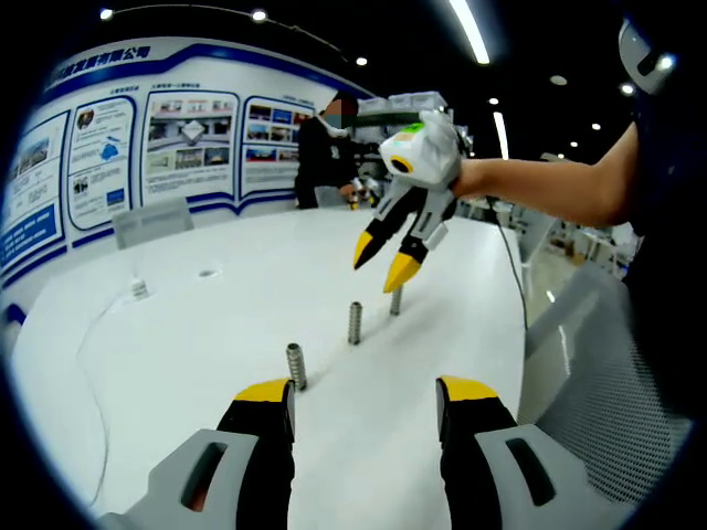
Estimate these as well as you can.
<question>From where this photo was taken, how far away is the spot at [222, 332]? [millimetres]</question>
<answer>278 mm.</answer>
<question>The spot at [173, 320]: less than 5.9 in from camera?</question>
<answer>No.</answer>
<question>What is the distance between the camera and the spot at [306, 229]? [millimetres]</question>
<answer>879 mm.</answer>
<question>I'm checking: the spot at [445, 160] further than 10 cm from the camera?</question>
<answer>Yes.</answer>
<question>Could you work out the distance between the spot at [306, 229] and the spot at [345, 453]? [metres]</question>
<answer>0.816 m.</answer>
